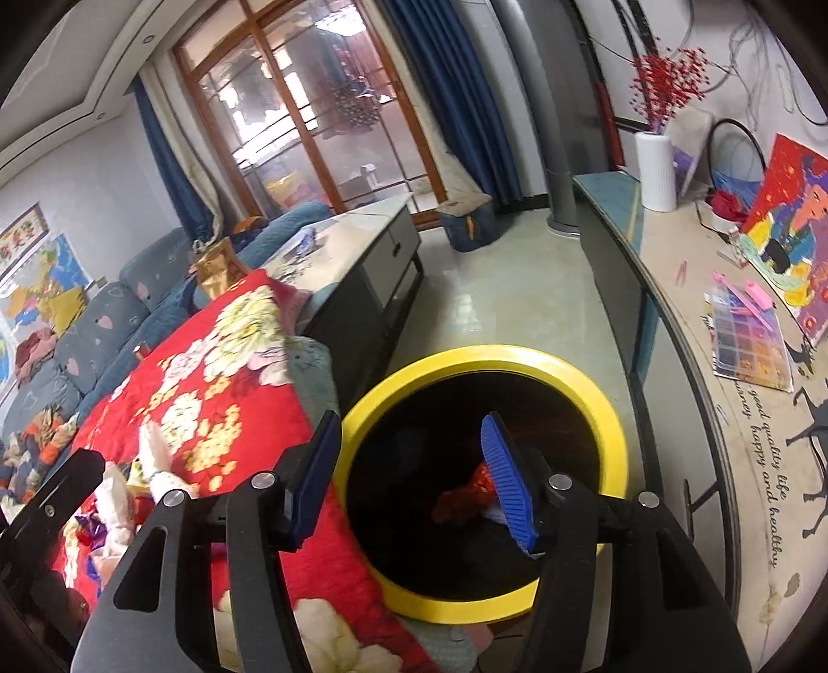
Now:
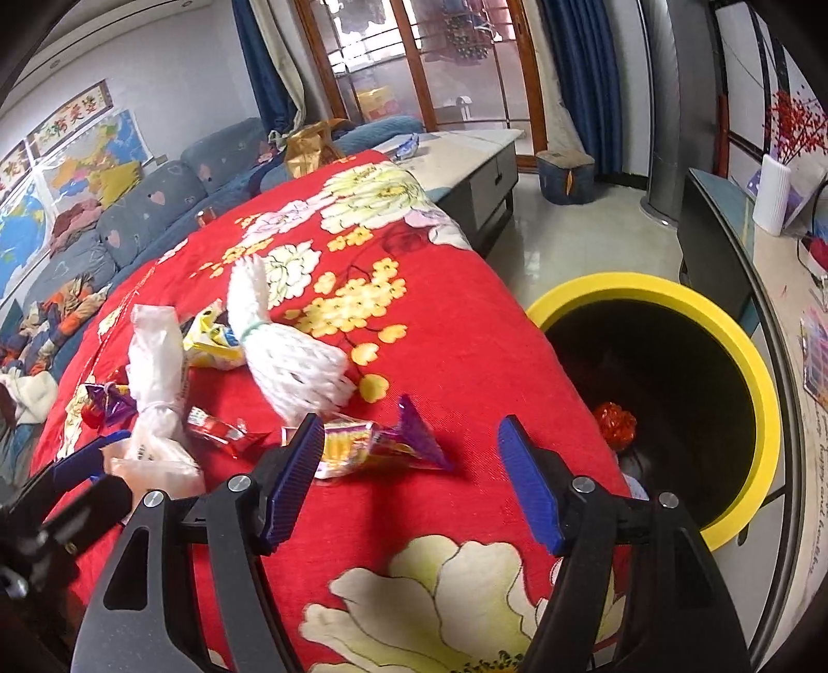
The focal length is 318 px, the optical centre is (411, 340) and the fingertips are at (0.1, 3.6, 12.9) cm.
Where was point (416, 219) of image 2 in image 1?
[255, 362]
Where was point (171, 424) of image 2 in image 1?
[125, 536]
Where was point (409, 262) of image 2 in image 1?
[245, 406]
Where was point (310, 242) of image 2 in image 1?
[196, 391]
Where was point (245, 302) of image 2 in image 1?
[147, 457]
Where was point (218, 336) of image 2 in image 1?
[142, 478]
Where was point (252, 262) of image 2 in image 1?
[148, 428]
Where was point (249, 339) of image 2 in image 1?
[151, 483]
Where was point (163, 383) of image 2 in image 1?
[117, 512]
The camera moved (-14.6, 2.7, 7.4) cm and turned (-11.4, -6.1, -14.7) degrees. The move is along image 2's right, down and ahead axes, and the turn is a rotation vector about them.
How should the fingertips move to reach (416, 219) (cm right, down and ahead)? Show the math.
Same point in image 1: (255, 362)
Lens distortion: too large to triangulate
Estimated depth ≈ 28.9 cm
Right of the camera ≈ 0.5 cm
Down from the camera ≈ -11.6 cm
Offset = (right, down, depth) − fingertips = (0.5, -11.6, 28.9) − (0.1, 3.6, 12.9) = (0.4, -15.2, 16.0) cm
Between the fingers? no
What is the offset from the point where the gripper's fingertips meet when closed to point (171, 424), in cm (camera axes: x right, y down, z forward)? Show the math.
Same point in image 1: (125, 536)
Lens distortion: too large to triangulate
Estimated depth ≈ 14.8 cm
Right of the camera ≈ -14.7 cm
Down from the camera ≈ 5.1 cm
Offset = (right, down, depth) − fingertips = (-14.7, 5.1, 14.8) − (0.1, 3.6, 12.9) = (-14.8, 1.5, 1.9) cm
Between the fingers? no
